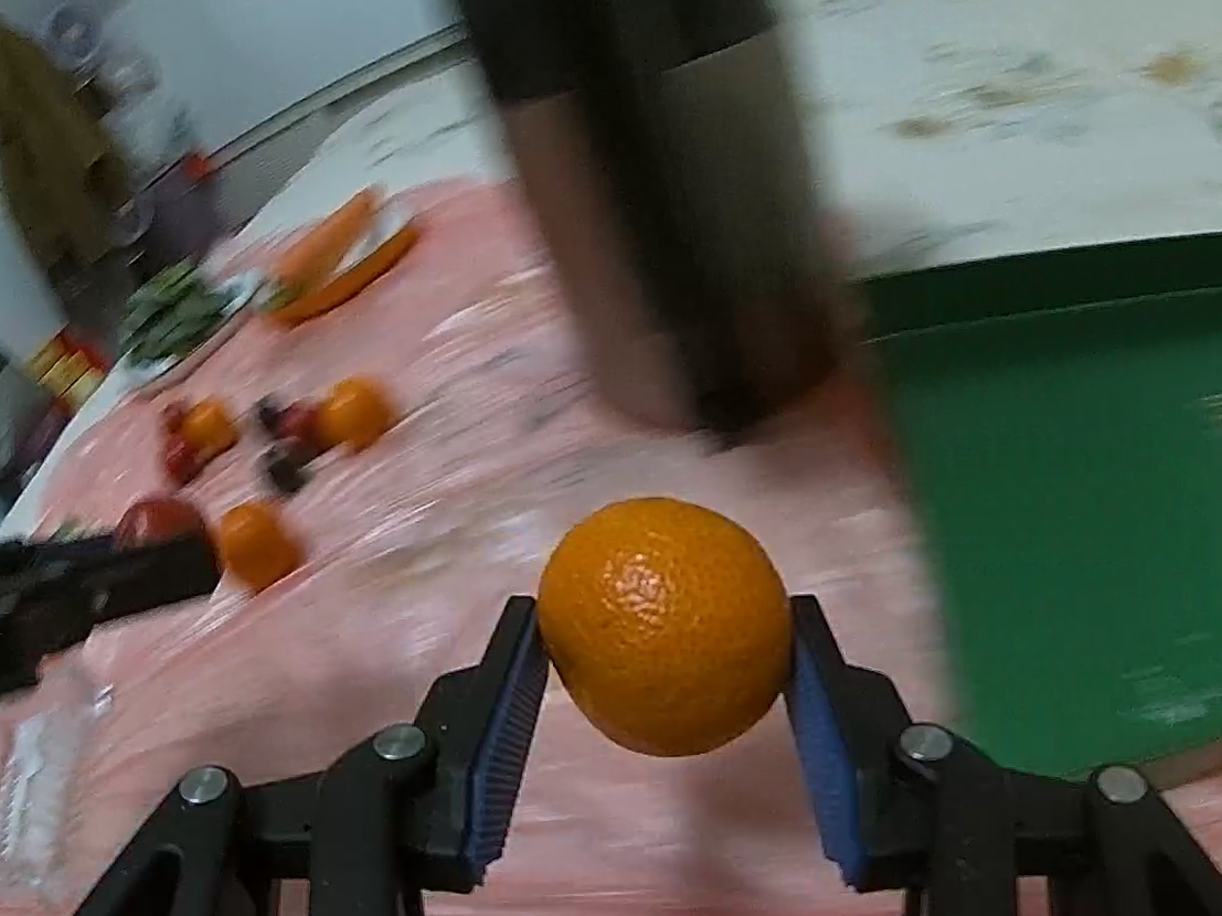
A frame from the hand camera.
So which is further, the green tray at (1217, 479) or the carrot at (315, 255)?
The carrot.
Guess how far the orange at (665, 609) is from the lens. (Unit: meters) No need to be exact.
0.10 m.
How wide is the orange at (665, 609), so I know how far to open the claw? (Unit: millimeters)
38 mm.
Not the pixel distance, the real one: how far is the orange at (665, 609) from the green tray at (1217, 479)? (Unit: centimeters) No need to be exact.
22 cm.
